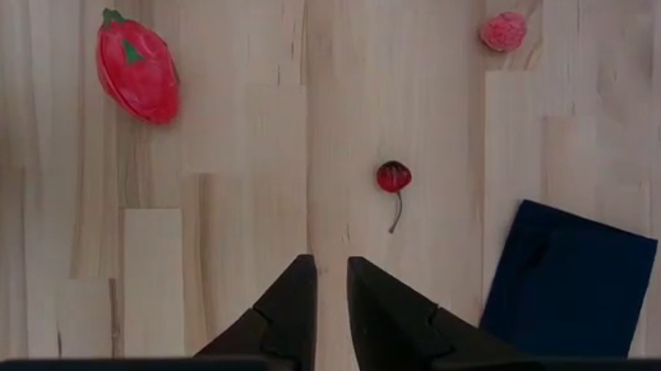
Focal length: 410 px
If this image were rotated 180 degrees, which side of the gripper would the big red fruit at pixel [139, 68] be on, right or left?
Right.
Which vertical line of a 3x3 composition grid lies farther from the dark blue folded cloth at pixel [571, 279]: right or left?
Left.
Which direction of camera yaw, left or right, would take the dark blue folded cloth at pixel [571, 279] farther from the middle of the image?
Left.
